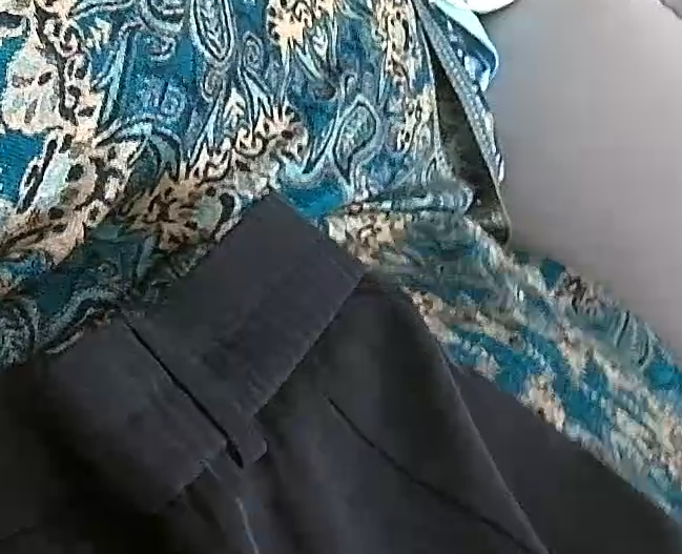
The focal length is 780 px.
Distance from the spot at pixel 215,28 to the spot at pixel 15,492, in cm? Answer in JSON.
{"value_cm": 22.2}
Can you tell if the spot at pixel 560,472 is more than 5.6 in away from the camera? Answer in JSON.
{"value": true}
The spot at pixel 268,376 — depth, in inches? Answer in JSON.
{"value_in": 8.9}
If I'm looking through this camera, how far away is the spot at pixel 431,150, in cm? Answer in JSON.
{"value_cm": 54.7}
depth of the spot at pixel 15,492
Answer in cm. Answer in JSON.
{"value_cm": 17.2}
